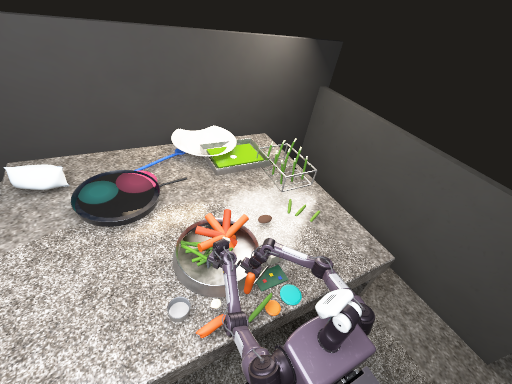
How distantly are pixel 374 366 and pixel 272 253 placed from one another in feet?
5.103

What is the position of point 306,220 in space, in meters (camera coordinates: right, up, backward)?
(0.401, -0.226, -2.080)

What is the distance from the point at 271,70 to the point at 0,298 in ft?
9.039

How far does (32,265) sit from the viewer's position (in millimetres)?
1460

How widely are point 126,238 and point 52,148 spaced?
126.7 centimetres

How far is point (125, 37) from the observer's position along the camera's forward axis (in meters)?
2.017

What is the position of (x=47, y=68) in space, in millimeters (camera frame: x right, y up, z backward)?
(-1521, 901, -1912)

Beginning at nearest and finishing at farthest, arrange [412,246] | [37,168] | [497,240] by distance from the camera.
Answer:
[37,168]
[497,240]
[412,246]

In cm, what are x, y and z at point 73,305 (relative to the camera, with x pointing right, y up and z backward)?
(-92.8, -57.7, -133.3)

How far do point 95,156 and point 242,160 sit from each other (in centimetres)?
129.7

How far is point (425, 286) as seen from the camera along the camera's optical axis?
8.415ft

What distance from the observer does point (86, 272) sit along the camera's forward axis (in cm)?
147.7

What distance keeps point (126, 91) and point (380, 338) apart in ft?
10.003

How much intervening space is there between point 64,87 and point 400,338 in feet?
11.337

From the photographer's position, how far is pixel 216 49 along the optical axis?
238.9 cm

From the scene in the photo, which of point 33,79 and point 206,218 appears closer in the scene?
point 206,218

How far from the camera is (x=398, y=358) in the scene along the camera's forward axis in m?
2.152

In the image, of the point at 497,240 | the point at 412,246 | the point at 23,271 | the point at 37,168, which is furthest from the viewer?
the point at 412,246

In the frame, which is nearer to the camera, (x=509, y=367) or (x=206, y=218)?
(x=206, y=218)

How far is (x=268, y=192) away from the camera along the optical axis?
228.0cm

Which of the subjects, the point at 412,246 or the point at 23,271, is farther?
the point at 412,246

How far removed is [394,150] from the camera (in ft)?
8.406

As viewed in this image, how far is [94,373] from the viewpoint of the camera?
1.134m
